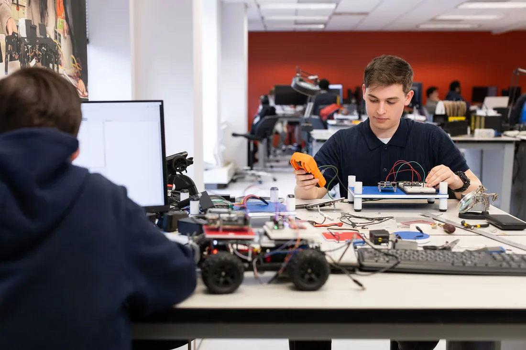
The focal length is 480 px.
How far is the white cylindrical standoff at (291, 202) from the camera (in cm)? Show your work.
Edge pixels: (290, 194), (290, 211)
Physical size parallel to the image plane ≈ 5.4 cm
Size in pixels = 211 − 194 = 17 px
Distance from the camera = focal length × physical size ÷ size in pixels = 480 × 5.4 ÷ 17 = 152.5 cm
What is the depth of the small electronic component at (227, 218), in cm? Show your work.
Edge pixels: (206, 219), (249, 219)
Physical size parallel to the image plane ≈ 9.9 cm
Size in pixels = 249 − 206 = 43 px
Distance from the camera = focal length × physical size ÷ size in pixels = 480 × 9.9 ÷ 43 = 110.5 cm
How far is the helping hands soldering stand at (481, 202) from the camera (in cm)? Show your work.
Edge pixels: (481, 185), (462, 218)
Physical size parallel to the image plane ≈ 13.4 cm
Size in pixels = √((481 − 462)² + (218 − 185)²) = 38 px
Distance from the camera = focal length × physical size ÷ size in pixels = 480 × 13.4 ÷ 38 = 169.3 cm
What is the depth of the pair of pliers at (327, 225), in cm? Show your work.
Edge pixels: (313, 224), (343, 224)
Physical size parallel to the image plane ≈ 9.3 cm
Size in pixels = 343 − 313 = 30 px
Distance from the camera = focal length × physical size ÷ size in pixels = 480 × 9.3 ÷ 30 = 148.8 cm
